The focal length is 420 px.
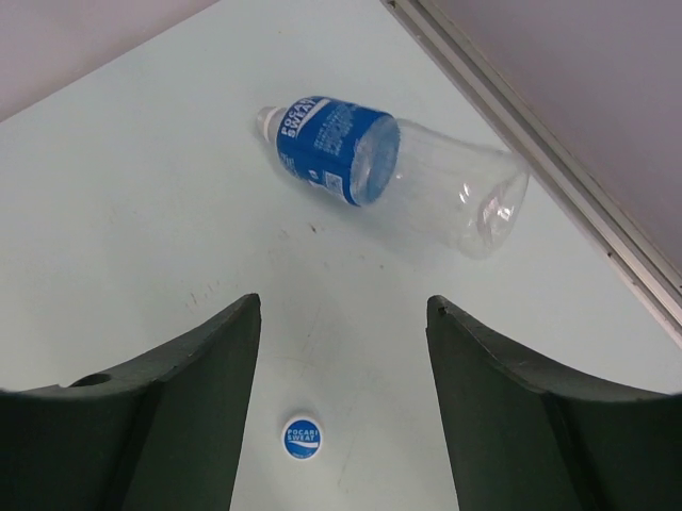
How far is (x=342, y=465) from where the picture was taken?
28.4cm

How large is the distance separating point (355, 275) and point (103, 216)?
207 mm

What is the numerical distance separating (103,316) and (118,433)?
11.62 inches

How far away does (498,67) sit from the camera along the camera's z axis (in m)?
0.389

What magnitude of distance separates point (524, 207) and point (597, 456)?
0.300 metres

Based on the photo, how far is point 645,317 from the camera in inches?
11.97

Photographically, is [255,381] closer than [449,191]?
Yes

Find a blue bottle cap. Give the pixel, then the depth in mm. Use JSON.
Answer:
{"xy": [302, 439], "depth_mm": 275}

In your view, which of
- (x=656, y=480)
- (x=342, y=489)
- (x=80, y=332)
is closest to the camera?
(x=656, y=480)

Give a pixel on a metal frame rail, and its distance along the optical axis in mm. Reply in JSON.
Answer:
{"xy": [554, 160], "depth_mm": 363}

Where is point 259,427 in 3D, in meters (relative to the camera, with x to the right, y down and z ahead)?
(-0.060, 0.119, 0.291)

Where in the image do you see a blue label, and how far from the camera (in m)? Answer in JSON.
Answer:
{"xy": [384, 170], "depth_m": 0.284}

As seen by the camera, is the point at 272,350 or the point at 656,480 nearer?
the point at 656,480

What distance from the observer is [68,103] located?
0.356m

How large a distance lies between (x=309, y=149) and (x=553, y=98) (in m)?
0.236

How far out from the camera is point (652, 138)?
0.309 meters

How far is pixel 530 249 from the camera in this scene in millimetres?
318

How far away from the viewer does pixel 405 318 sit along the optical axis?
0.307 meters

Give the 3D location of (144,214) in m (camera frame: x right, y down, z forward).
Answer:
(-0.161, -0.035, 0.331)

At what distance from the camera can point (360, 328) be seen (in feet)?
1.004
